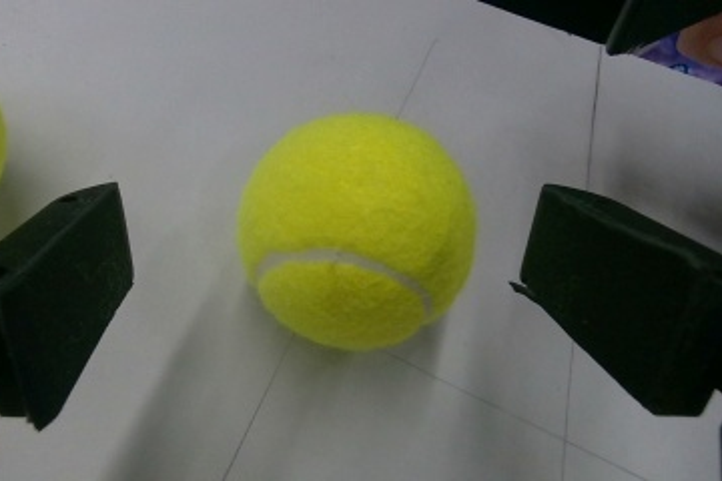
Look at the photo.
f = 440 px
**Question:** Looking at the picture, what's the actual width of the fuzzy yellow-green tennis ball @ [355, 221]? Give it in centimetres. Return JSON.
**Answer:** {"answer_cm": 5.9}

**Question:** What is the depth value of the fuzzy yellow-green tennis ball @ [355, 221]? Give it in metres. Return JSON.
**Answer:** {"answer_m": 0.096}

